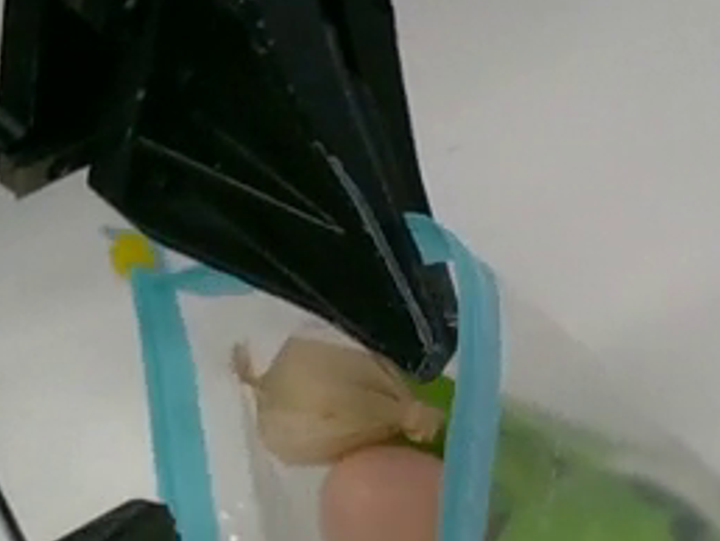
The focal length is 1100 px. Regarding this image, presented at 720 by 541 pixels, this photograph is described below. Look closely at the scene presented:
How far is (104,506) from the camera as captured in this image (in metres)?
0.48

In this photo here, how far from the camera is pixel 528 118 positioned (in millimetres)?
595

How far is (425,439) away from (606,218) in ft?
1.03

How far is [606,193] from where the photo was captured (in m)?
0.56

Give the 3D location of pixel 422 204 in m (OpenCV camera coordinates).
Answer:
(0.014, -0.014, 0.240)

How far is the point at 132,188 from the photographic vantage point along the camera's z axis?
24.7 centimetres

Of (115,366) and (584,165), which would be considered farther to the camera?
(584,165)

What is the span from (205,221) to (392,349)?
2.00 inches

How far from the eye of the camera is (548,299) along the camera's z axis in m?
0.53

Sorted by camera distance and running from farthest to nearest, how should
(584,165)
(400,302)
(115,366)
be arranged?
(584,165)
(115,366)
(400,302)

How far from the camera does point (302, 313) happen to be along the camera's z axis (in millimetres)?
276

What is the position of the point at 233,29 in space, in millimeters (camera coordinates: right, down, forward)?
(-24, -46, 219)

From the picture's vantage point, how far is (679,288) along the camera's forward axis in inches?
20.73

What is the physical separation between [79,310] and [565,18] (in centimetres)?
31.5

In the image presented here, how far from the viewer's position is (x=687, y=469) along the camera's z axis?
471 mm

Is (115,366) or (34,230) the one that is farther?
(34,230)

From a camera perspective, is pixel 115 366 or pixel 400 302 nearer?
pixel 400 302

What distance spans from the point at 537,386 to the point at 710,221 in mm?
133

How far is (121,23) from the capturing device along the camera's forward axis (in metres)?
0.22

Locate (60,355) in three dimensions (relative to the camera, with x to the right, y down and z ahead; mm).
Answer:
(-140, 41, 532)

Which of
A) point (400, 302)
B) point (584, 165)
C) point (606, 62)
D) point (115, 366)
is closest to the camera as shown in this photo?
point (400, 302)

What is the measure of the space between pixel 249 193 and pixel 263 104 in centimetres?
2.3

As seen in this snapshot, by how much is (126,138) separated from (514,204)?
0.35 metres
